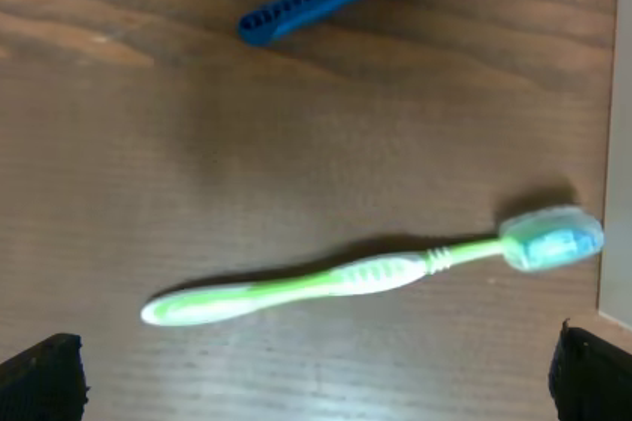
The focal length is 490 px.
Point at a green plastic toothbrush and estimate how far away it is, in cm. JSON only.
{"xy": [548, 237], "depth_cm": 19.0}
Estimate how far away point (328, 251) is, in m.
0.211
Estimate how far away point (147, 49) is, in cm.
20.5
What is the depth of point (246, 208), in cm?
20.9
